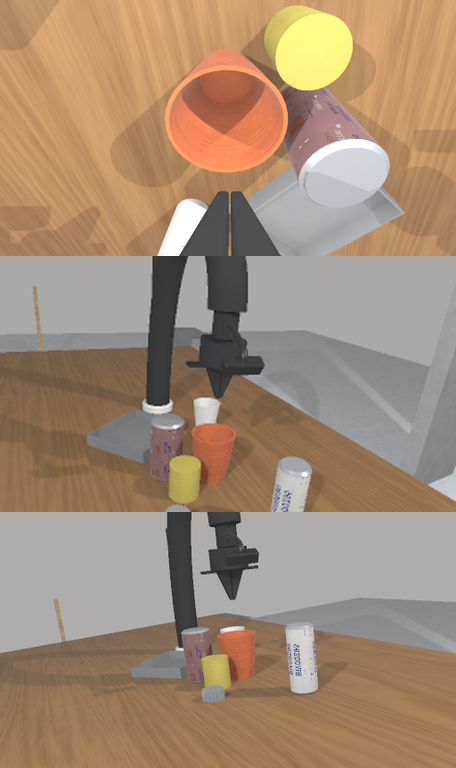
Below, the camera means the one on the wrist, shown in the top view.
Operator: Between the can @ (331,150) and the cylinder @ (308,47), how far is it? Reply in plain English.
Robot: The 3D distance between the cylinder @ (308,47) and the can @ (331,150) comes to 7.9 centimeters.
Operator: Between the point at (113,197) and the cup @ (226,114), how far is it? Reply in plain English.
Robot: The 3D distance between the cup @ (226,114) and the point at (113,197) comes to 21.9 centimeters.
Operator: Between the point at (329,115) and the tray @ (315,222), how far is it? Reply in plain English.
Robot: The 3D distance between the tray @ (315,222) and the point at (329,115) comes to 24.7 centimeters.
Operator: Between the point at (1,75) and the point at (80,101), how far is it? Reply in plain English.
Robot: The 3D distance between the point at (80,101) and the point at (1,75) comes to 8.0 centimeters.
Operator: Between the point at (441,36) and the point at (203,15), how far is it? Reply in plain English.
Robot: The 3D distance between the point at (203,15) and the point at (441,36) comes to 23.6 centimeters.
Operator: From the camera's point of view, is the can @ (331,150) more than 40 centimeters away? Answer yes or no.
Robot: No
